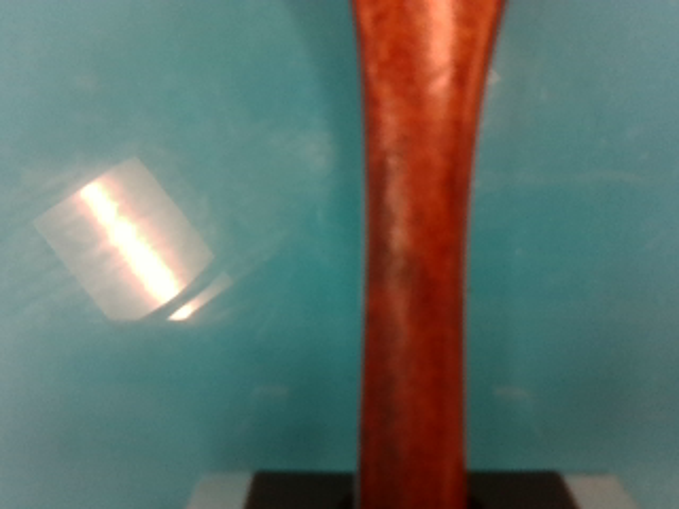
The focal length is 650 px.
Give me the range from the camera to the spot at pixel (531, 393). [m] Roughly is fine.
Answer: 0.08 m.
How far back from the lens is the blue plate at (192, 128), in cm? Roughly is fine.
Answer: 8 cm.
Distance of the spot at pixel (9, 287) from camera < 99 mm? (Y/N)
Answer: Y.
